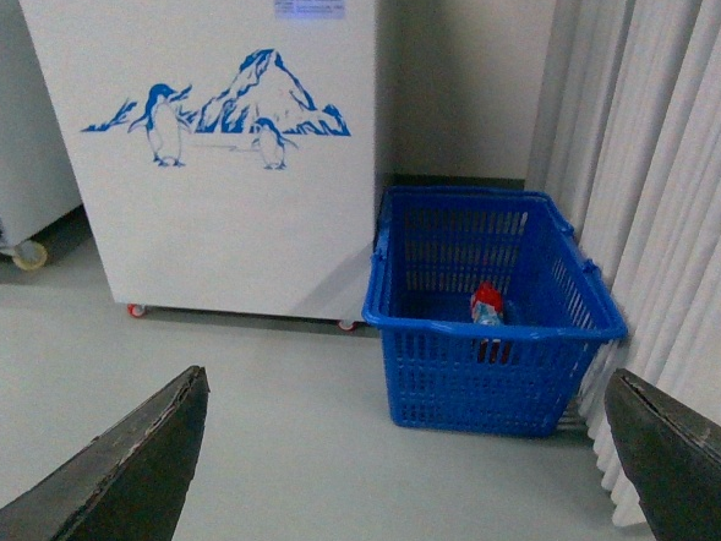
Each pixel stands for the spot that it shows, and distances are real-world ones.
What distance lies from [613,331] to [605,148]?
0.28 m

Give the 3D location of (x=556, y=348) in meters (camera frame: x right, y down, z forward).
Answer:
(0.256, 0.102, 0.633)

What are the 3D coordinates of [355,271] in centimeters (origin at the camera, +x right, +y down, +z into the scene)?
(-0.9, 0.1, 87.6)

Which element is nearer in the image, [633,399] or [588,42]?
[633,399]

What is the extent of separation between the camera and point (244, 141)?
770 millimetres

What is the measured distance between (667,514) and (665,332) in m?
0.53

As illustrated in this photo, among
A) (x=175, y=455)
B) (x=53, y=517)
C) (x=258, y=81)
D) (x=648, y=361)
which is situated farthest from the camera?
(x=258, y=81)

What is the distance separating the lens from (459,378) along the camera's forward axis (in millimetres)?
704

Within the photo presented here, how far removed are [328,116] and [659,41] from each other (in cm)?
42.9

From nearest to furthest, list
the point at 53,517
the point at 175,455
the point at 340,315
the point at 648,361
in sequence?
the point at 53,517 < the point at 175,455 < the point at 648,361 < the point at 340,315

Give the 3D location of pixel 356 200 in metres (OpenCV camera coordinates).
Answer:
(-0.006, -0.115, 0.802)

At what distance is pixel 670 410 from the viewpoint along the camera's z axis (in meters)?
0.08

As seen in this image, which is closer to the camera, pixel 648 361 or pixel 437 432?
pixel 648 361

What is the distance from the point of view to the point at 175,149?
79.0 centimetres

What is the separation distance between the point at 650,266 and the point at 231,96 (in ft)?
2.02

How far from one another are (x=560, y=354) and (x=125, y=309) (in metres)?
0.86

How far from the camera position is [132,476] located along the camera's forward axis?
0.242 feet

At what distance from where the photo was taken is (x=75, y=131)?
0.79 m

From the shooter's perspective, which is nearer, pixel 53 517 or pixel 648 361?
pixel 53 517

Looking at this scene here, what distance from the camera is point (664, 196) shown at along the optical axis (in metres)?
0.54

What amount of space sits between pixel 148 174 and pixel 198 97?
17.0cm

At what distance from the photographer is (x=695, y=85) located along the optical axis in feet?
1.61

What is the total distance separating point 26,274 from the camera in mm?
1147
